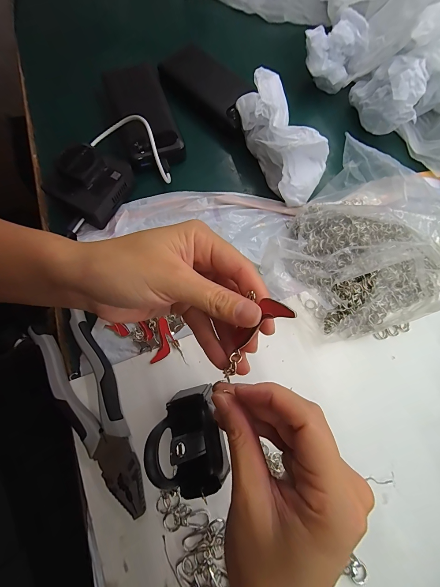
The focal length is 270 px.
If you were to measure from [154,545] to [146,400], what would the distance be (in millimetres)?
118

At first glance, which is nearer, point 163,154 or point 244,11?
point 163,154

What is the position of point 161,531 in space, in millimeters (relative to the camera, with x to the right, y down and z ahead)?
(-51, 207, 238)

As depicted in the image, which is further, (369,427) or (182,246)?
(369,427)

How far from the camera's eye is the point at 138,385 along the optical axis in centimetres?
27.2

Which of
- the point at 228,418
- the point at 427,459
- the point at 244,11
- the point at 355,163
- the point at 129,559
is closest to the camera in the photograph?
the point at 228,418

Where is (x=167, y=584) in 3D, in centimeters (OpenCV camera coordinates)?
(-4.4, 24.2, 22.8)

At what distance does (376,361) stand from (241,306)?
0.210 m

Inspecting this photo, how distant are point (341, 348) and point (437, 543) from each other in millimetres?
183

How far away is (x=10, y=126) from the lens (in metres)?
0.627

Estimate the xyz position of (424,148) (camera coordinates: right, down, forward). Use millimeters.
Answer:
(273, -193, 364)

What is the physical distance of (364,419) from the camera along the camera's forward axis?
27.1 centimetres

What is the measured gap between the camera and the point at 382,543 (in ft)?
0.792

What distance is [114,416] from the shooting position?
25.1 cm

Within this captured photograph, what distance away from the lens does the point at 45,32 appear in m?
0.646

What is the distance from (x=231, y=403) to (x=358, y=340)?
195 millimetres

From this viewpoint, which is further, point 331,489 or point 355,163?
point 355,163

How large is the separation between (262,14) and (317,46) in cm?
18.3

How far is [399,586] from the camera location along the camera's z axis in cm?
23.3

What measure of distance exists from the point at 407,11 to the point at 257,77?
206 millimetres

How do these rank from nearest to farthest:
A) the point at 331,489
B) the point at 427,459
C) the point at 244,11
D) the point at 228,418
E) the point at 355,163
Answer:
the point at 331,489, the point at 228,418, the point at 427,459, the point at 355,163, the point at 244,11

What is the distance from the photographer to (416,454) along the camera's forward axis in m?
0.266

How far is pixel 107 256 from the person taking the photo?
15.5 cm
